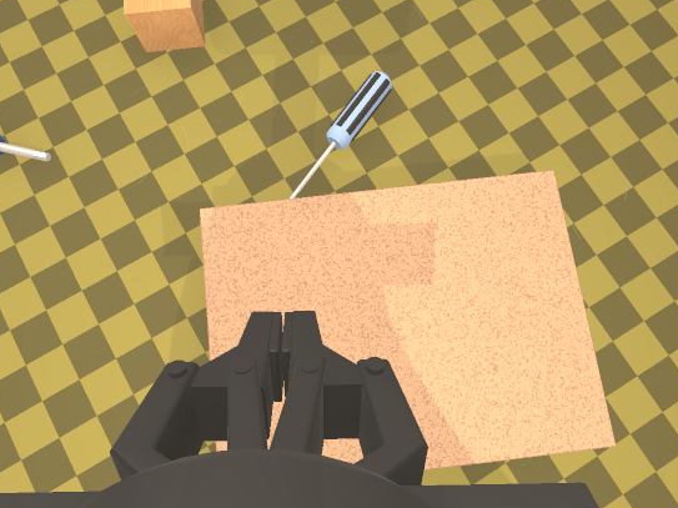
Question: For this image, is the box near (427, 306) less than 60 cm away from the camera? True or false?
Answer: true

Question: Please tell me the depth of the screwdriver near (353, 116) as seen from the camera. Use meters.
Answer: Roughly 0.350 m.

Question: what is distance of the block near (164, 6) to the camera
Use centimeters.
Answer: Somewhere near 33.7 cm.

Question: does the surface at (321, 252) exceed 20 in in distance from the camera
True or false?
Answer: false

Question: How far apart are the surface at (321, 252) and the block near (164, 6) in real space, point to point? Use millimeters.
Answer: My estimate is 237 mm.

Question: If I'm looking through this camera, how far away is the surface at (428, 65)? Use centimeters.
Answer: I'd say 38.6 cm.

